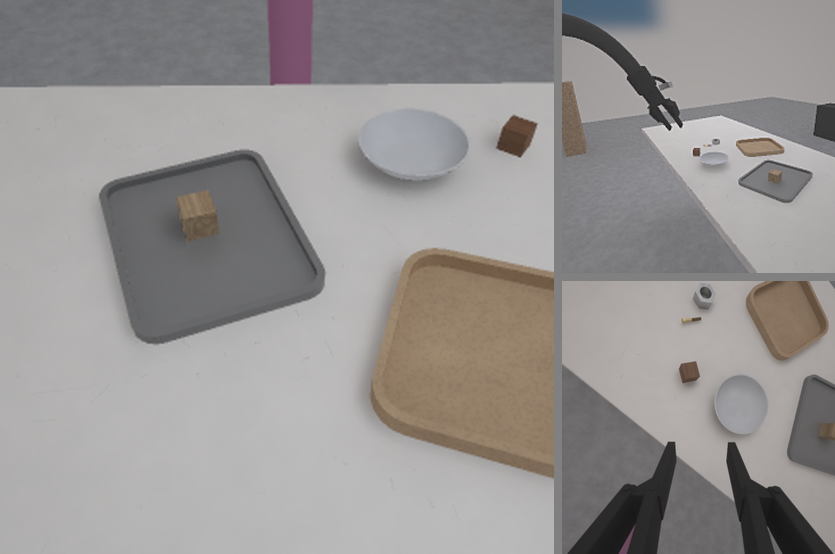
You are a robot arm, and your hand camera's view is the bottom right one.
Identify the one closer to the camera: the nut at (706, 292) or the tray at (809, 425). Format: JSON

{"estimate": "nut"}

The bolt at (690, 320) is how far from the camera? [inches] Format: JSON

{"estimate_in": 12.6}

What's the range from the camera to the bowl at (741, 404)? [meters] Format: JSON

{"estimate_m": 0.346}

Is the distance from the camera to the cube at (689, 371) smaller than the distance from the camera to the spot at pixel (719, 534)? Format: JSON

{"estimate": true}

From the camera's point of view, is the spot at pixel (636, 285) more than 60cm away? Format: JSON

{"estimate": false}

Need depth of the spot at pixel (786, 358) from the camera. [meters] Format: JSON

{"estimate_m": 0.372}

